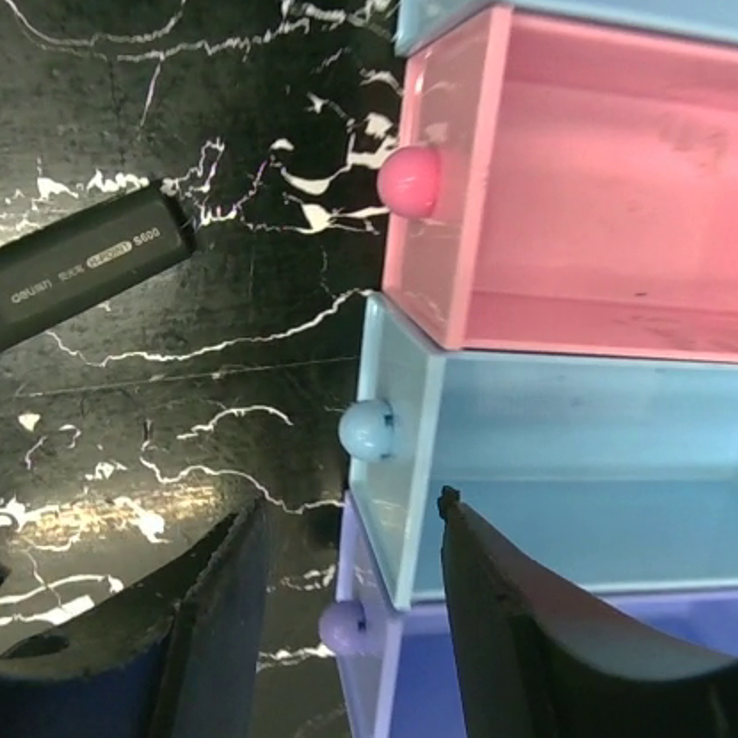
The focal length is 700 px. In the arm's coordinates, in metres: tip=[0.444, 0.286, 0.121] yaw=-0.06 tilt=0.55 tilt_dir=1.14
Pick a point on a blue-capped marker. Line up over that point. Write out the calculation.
Blue-capped marker: at (47, 276)
Going straight down, the gripper lands at: (292, 378)
Offset right in the picture ≈ -0.073 m
Offset up in the picture ≈ 0.040 m
Picture right, in the arm's axes = (cos(yaw), sin(yaw)) = (cos(-0.06), sin(-0.06)) = (0.998, -0.060)
Picture up, in the arm's axes = (-sin(yaw), cos(yaw)) = (0.060, 0.998)
Move = offset right · picture right + offset up · picture up = -0.073 · (0.998, -0.060) + 0.040 · (0.060, 0.998) = (-0.070, 0.044) m
New position = tip + move = (0.444, 0.286) + (-0.070, 0.044) = (0.374, 0.330) m
Distance to move = √((-0.070)² + 0.044²) = 0.083 m
Lined up before the move (within 0.02 m)? 0.083 ≥ 0.02, so no
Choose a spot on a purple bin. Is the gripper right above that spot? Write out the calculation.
Purple bin: at (395, 657)
Going straight down, the gripper lands at: (292, 378)
Offset right in the picture ≈ 0.018 m
Offset up in the picture ≈ -0.065 m
Picture right, in the arm's axes = (cos(yaw), sin(yaw)) = (cos(-0.06), sin(-0.06)) = (0.998, -0.060)
Picture up, in the arm's axes = (-sin(yaw), cos(yaw)) = (0.060, 0.998)
Move = offset right · picture right + offset up · picture up = 0.018 · (0.998, -0.060) + (-0.065) · (0.060, 0.998) = (0.014, -0.066) m
New position = tip + move = (0.444, 0.286) + (0.014, -0.066) = (0.458, 0.220) m
Distance to move = √(0.014² + (-0.066)²) = 0.067 m
Lined up (within 0.02 m)? 0.067 ≥ 0.02, so no
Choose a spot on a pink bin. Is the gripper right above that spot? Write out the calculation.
Pink bin: at (605, 191)
Going straight down, the gripper lands at: (292, 378)
Offset right in the picture ≈ 0.108 m
Offset up in the picture ≈ 0.061 m
Picture right, in the arm's axes = (cos(yaw), sin(yaw)) = (cos(-0.06), sin(-0.06)) = (0.998, -0.060)
Picture up, in the arm's axes = (-sin(yaw), cos(yaw)) = (0.060, 0.998)
Move = offset right · picture right + offset up · picture up = 0.108 · (0.998, -0.060) + 0.061 · (0.060, 0.998) = (0.111, 0.054) m
New position = tip + move = (0.444, 0.286) + (0.111, 0.054) = (0.555, 0.340) m
Distance to move = √(0.111² + 0.054²) = 0.123 m
Lined up (within 0.02 m)? 0.123 ≥ 0.02, so no
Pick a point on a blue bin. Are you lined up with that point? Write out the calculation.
Blue bin: at (651, 475)
Going straight down, the gripper lands at: (292, 378)
Offset right in the picture ≈ 0.145 m
Offset up in the picture ≈ -0.051 m
Picture right, in the arm's axes = (cos(yaw), sin(yaw)) = (cos(-0.06), sin(-0.06)) = (0.998, -0.060)
Picture up, in the arm's axes = (-sin(yaw), cos(yaw)) = (0.060, 0.998)
Move = offset right · picture right + offset up · picture up = 0.145 · (0.998, -0.060) + (-0.051) · (0.060, 0.998) = (0.142, -0.060) m
New position = tip + move = (0.444, 0.286) + (0.142, -0.060) = (0.586, 0.226) m
Distance to move = √(0.142² + (-0.060)²) = 0.154 m
Lined up (within 0.02 m)? 0.154 ≥ 0.02, so no
